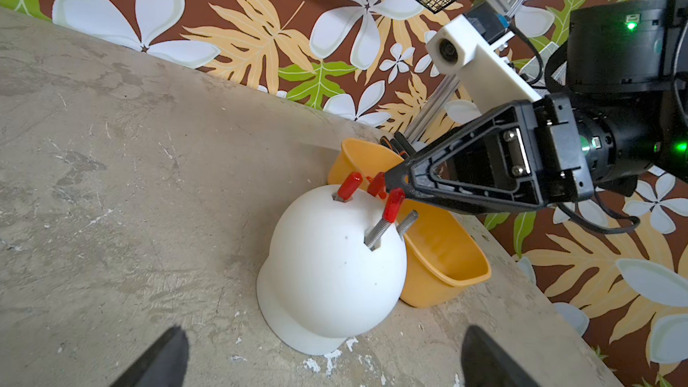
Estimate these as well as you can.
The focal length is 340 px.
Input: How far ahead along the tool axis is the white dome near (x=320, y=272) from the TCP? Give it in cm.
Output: 11.7 cm along the approach axis.
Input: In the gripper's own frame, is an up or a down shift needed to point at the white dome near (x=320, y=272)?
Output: Shift down.
